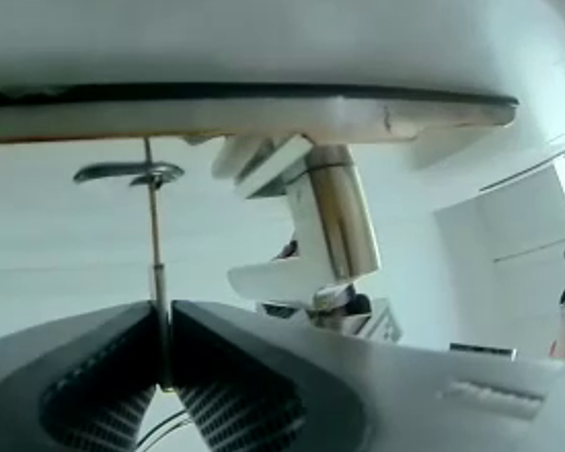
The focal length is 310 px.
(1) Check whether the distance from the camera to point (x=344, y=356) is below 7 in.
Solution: Yes.
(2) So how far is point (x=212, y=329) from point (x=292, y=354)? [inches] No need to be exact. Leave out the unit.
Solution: 1
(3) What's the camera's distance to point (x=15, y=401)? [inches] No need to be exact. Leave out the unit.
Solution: 2
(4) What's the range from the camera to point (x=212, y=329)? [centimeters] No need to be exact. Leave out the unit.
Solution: 9
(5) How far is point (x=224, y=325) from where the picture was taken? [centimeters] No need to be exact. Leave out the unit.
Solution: 9
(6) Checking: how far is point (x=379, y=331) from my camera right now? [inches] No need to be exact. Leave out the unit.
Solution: 16
